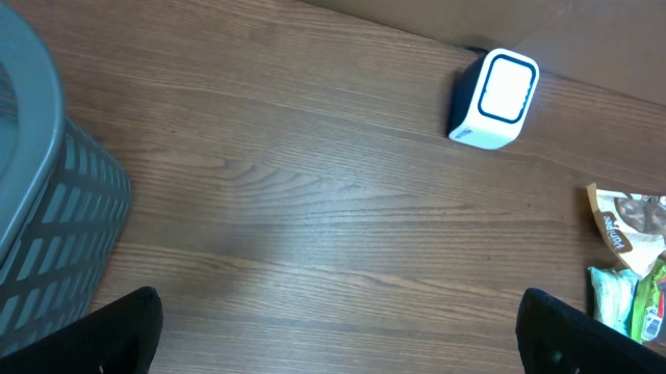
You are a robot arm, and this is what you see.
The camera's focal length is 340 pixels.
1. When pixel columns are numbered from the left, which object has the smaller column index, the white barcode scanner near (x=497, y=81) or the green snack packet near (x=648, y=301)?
The white barcode scanner.
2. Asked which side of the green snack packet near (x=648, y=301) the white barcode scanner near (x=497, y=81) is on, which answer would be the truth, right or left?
Left.
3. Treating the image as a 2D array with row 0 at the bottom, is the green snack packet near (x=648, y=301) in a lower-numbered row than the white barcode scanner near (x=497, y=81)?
Yes.
